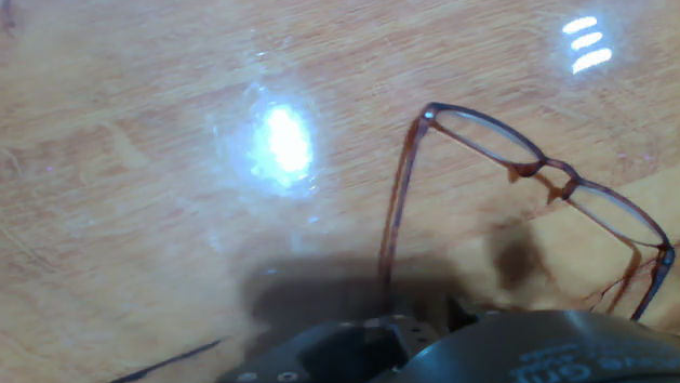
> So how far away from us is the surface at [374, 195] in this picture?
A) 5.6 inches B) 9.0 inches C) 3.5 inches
B) 9.0 inches
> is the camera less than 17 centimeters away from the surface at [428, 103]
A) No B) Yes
A) No
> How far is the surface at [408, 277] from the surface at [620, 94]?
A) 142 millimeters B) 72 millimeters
A) 142 millimeters
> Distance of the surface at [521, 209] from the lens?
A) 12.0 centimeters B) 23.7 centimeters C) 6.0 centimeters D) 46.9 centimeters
B) 23.7 centimeters
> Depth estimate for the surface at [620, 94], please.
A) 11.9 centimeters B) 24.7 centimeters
B) 24.7 centimeters
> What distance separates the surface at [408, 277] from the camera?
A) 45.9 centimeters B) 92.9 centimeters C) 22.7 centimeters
C) 22.7 centimeters
